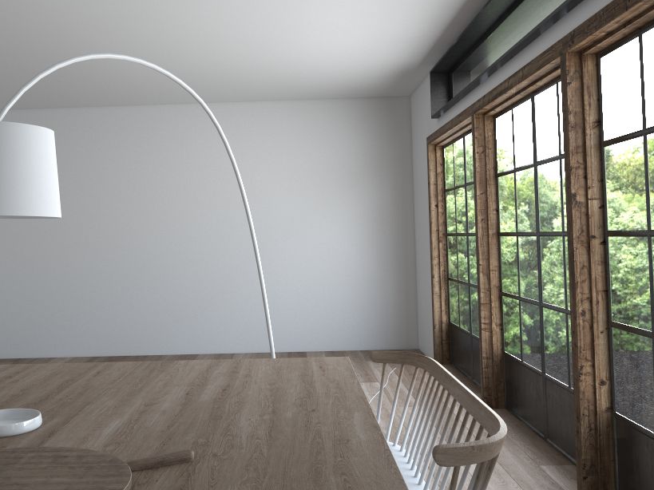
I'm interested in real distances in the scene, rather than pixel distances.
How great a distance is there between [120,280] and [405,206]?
3320 mm

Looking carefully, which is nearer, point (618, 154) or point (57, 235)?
point (618, 154)

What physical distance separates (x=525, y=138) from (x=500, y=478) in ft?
6.90

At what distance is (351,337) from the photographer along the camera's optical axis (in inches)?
316

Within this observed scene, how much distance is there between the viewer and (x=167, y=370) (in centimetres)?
296

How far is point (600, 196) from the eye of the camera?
353 centimetres

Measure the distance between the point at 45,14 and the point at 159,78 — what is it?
2.04m

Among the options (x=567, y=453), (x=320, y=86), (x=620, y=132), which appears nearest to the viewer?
(x=620, y=132)

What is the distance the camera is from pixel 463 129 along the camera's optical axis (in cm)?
598

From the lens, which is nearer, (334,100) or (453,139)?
(453,139)

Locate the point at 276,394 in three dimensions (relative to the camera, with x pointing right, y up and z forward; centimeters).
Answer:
(-18, -52, 249)

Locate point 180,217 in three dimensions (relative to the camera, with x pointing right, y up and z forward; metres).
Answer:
(-1.66, 0.31, 7.90)

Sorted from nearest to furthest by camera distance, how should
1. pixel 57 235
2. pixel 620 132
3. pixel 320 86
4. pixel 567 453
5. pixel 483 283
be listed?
pixel 620 132 → pixel 567 453 → pixel 483 283 → pixel 320 86 → pixel 57 235

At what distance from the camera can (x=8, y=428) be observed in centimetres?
198

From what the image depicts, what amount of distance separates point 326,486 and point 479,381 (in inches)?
184

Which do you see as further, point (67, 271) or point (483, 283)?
point (67, 271)

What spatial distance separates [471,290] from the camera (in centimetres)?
618

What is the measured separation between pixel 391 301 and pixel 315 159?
5.95ft

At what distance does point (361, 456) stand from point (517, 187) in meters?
3.40

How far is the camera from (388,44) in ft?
18.9

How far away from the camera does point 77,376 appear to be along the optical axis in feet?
9.40

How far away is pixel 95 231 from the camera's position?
7.86 m

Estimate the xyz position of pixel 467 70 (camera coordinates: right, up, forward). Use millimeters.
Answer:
(1167, 1461, 5943)
